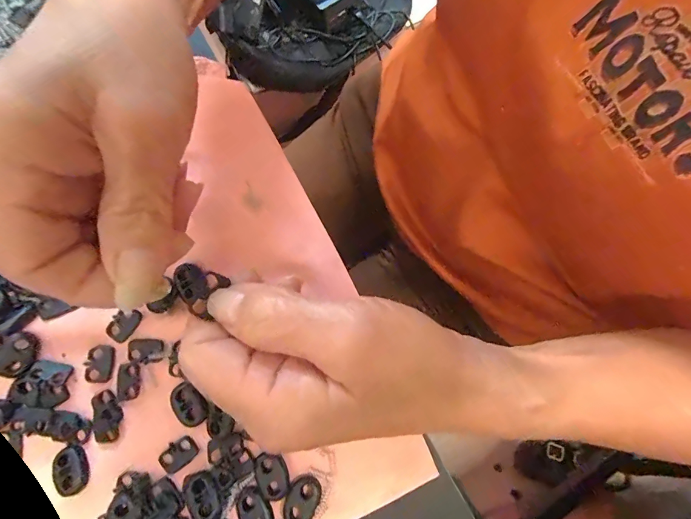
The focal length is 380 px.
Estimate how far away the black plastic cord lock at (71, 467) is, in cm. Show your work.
Edge pixels: (70, 444), (70, 496)
True size ≈ 2.5 cm
Size in the image = 496 - 444 = 52 px
Depth = focal length · true size / size in the image = 380 · 2.5 / 52 = 18.3 cm
